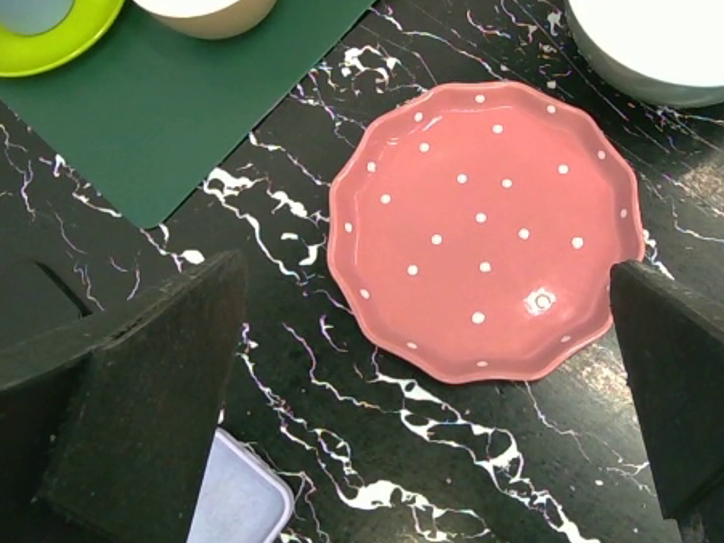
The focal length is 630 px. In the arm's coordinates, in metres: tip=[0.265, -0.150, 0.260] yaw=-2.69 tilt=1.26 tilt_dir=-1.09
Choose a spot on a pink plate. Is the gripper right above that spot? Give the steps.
Pink plate: pixel (487, 201)
Where the gripper would land: (467, 376)
Error right in the picture ≈ 0.014 m
Error up in the picture ≈ 0.111 m
Picture right, in the arm's axes = (cos(yaw), sin(yaw)) = (cos(-2.69), sin(-2.69)) = (-0.900, -0.436)
Picture up, in the arm's axes = (-sin(yaw), cos(yaw)) = (0.436, -0.900)
Move = error right · picture right + error up · picture up = 0.014 · (-0.900, -0.436) + 0.111 · (0.436, -0.900) = (0.036, -0.106) m
New position = tip + move = (0.265, -0.150) + (0.036, -0.106) = (0.301, -0.256) m
Length of the move = √(0.036² + (-0.106)²) = 0.112 m
Lined up (within 0.02 m)? 0.112 ≥ 0.02, so no
